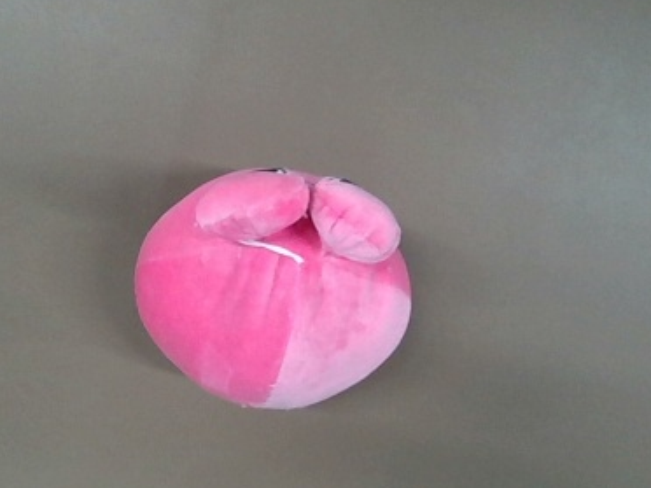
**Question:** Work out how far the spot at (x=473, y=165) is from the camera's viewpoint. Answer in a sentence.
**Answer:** I'd estimate 53.3 centimeters.

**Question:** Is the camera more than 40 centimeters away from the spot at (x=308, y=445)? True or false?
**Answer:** True.

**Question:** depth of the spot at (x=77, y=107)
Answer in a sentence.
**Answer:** The camera is 49.8 centimeters from the spot at (x=77, y=107).

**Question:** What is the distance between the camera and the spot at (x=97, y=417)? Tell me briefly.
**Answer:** Approximately 53.6 centimeters.

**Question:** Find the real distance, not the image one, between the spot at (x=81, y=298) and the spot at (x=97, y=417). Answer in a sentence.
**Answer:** My estimate is 10.1 centimeters.

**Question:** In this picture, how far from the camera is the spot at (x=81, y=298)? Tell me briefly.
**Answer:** About 52.0 centimeters from the camera.

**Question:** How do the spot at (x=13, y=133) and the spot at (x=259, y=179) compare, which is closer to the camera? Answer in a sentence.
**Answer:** The spot at (x=259, y=179) is closer.

